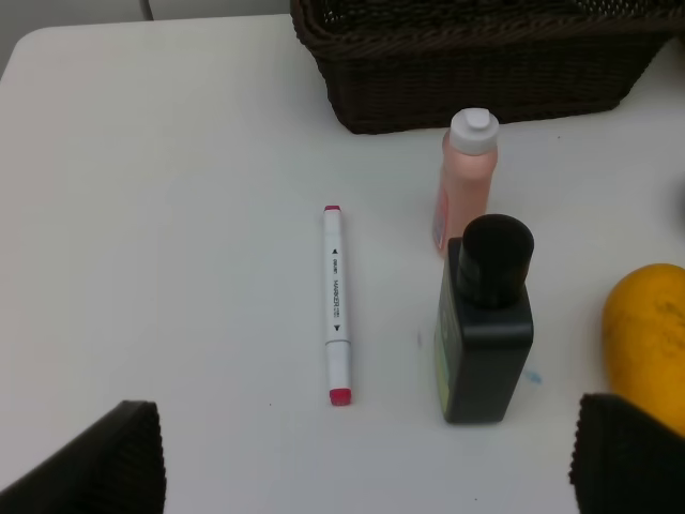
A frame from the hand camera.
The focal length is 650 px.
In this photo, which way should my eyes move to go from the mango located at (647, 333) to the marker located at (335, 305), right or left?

Left.

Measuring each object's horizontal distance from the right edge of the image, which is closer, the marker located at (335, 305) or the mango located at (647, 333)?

The mango.

